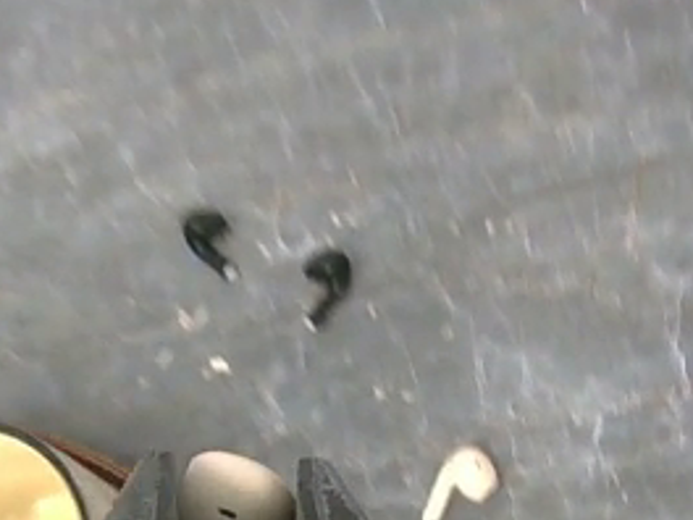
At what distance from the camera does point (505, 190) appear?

0.408 m

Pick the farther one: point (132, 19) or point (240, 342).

Point (132, 19)

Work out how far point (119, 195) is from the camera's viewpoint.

0.438 m

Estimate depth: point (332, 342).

0.395 m

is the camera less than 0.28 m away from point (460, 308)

No

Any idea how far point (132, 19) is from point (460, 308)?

0.208 m

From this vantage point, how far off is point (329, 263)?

0.398 m

